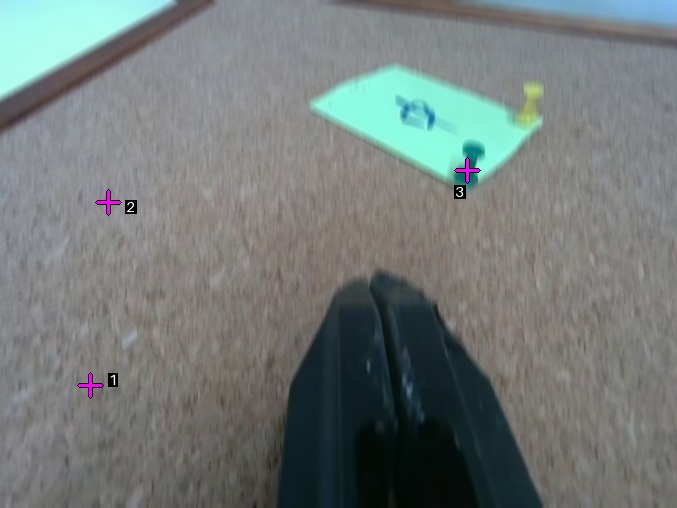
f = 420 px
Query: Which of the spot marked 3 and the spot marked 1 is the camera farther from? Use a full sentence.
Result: Between the spot marked 3 and the spot marked 1, the more distant from the lens is the spot marked 3.
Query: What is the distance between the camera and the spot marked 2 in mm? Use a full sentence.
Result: The distance from the camera to the spot marked 2 is 133mm.
